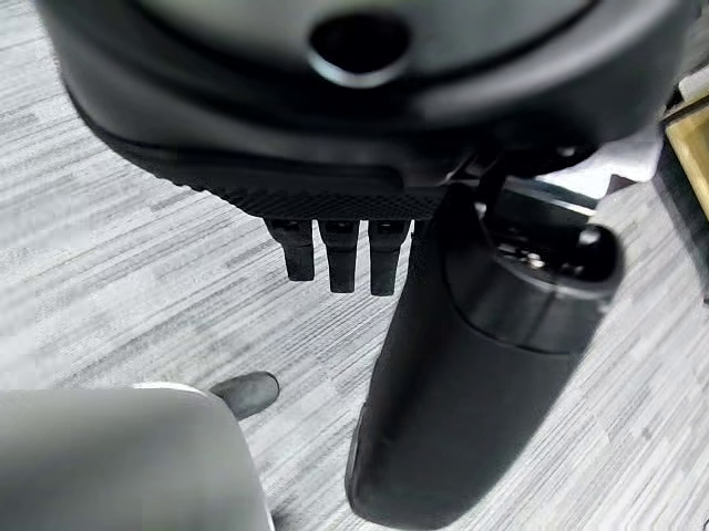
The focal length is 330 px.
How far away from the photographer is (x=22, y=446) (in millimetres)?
107

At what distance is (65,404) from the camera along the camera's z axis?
0.13m

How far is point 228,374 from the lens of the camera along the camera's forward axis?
0.54m

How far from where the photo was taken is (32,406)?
0.12 m

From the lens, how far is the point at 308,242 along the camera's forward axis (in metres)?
0.14

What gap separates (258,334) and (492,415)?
54.5 cm

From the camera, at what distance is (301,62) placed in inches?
1.73

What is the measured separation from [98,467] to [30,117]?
0.65 m

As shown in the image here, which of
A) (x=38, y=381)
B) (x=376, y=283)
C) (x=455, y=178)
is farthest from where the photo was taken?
(x=38, y=381)

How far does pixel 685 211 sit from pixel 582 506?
0.83 meters

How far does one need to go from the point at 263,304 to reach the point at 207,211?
178 mm

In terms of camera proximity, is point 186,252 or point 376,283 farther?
point 186,252

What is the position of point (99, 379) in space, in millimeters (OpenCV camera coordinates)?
(-403, 149, 499)

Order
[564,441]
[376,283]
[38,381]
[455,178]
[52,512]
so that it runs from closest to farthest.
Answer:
[455,178] < [52,512] < [376,283] < [38,381] < [564,441]

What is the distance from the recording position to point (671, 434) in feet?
2.89

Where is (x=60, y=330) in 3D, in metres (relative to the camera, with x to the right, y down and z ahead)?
(-0.455, 0.074, 0.491)

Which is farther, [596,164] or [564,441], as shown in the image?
[564,441]

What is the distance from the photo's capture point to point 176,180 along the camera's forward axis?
0.07 m

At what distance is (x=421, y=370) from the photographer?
62mm

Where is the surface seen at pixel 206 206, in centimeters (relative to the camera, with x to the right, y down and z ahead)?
(-27.1, -12.1, 55.5)

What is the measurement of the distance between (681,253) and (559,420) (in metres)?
0.62

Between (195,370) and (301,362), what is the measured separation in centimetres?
16.4

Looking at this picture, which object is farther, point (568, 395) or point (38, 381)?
point (568, 395)
